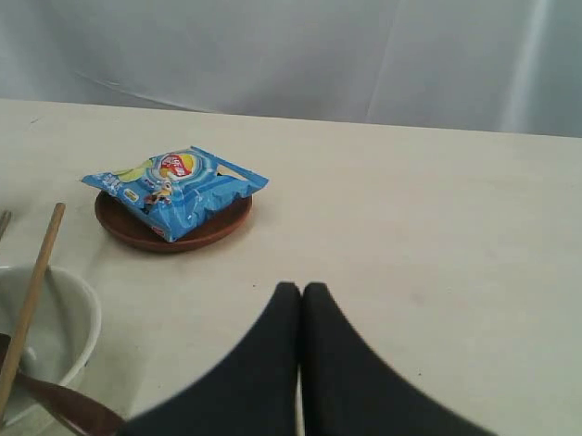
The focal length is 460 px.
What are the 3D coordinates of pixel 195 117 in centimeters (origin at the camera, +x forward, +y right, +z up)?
(66.4, -14.0, 14.8)

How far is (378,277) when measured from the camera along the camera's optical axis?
40.4 centimetres

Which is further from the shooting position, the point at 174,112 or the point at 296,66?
the point at 296,66

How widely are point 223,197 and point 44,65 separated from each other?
0.73 metres

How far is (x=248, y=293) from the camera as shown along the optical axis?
1.232ft

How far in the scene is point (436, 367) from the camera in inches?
13.05

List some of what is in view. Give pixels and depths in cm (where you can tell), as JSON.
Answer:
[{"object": "plate", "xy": [171, 245], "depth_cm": 40.6}, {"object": "spoon handle", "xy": [71, 409]}, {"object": "bowl", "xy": [48, 330], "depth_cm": 33.0}, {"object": "pale curtain", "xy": [290, 52], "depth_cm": 90.4}]

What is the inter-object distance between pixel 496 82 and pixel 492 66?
3.7 centimetres

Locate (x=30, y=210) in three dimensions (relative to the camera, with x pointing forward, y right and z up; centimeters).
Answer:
(44.8, -25.4, 0.7)

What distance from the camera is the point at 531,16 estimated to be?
2.784 ft

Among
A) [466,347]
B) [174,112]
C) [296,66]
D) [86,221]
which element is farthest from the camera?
[296,66]

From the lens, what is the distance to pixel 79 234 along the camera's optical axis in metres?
0.42

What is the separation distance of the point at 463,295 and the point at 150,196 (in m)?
0.28

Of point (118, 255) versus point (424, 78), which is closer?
point (118, 255)

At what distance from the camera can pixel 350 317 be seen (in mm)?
362

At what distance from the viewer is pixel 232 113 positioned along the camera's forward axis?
3.222 feet

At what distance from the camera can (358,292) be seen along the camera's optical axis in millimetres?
386

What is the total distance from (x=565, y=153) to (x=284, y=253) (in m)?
0.47
